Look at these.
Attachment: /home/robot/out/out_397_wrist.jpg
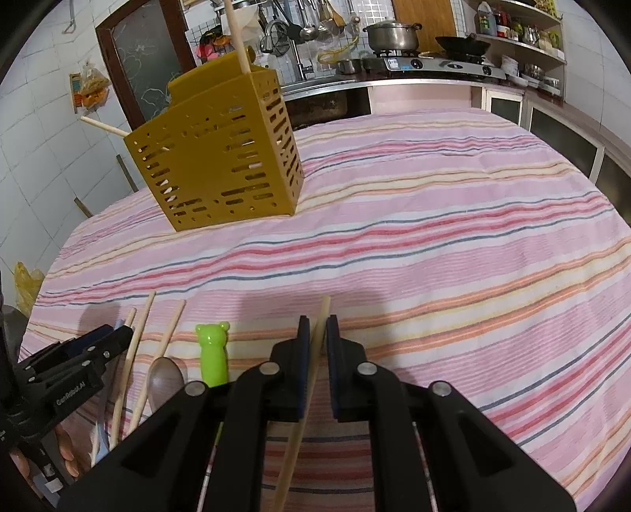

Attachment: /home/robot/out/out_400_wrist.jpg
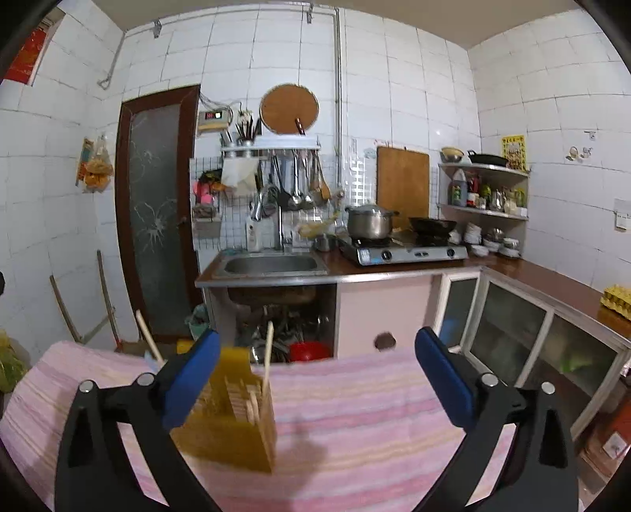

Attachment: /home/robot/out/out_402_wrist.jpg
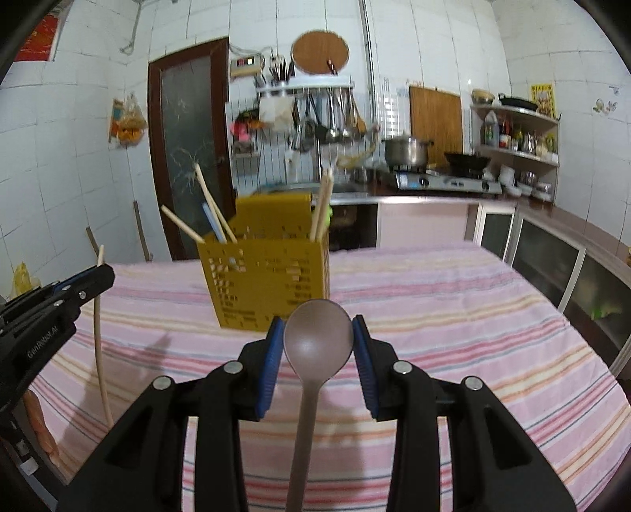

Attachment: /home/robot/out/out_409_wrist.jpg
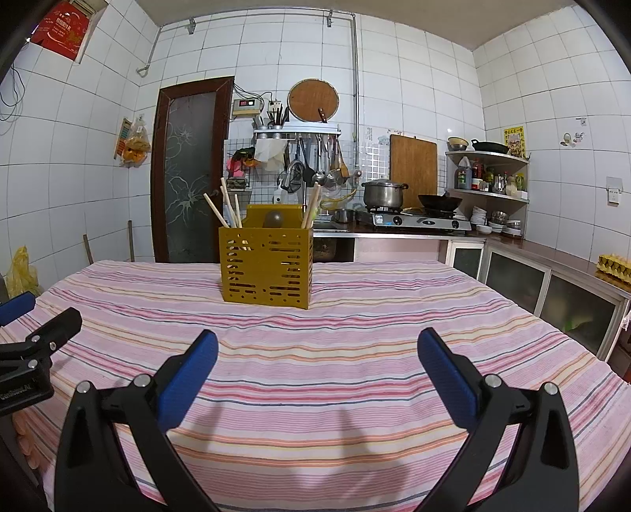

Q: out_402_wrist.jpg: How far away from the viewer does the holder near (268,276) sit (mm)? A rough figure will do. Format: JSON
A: {"answer_mm": 273}
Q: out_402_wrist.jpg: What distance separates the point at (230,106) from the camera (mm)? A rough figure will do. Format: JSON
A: {"answer_mm": 1282}
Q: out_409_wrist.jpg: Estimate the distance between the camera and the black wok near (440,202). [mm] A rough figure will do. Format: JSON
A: {"answer_mm": 1391}
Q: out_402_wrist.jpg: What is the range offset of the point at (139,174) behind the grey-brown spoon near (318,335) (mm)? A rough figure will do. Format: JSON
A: {"answer_mm": 1306}
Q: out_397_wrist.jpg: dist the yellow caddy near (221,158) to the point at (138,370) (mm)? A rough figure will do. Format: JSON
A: {"answer_mm": 187}
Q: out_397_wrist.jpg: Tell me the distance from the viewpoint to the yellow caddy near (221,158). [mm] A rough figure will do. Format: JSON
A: {"answer_mm": 184}
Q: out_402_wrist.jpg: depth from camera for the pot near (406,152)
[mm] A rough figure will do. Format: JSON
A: {"answer_mm": 1101}
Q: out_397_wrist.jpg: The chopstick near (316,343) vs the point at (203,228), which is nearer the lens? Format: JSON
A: {"answer": "chopstick near (316,343)"}
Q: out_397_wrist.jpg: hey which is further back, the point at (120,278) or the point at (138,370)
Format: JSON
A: {"answer": "point at (120,278)"}
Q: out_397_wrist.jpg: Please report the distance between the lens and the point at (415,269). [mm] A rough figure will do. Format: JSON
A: {"answer_mm": 147}
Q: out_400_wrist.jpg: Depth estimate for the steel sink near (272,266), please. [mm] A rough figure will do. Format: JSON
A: {"answer_mm": 1192}
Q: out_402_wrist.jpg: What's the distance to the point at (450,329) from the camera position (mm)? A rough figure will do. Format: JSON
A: {"answer_mm": 280}
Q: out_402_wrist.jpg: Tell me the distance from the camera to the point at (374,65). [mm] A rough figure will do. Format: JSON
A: {"answer_mm": 1198}
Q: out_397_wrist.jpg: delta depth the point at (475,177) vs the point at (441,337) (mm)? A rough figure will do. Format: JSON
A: {"answer_mm": 82}
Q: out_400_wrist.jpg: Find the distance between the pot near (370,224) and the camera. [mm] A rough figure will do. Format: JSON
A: {"answer_mm": 1197}
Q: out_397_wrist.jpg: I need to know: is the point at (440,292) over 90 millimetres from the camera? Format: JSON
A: {"answer": true}
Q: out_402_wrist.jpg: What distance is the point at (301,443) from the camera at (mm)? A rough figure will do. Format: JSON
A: {"answer_mm": 82}
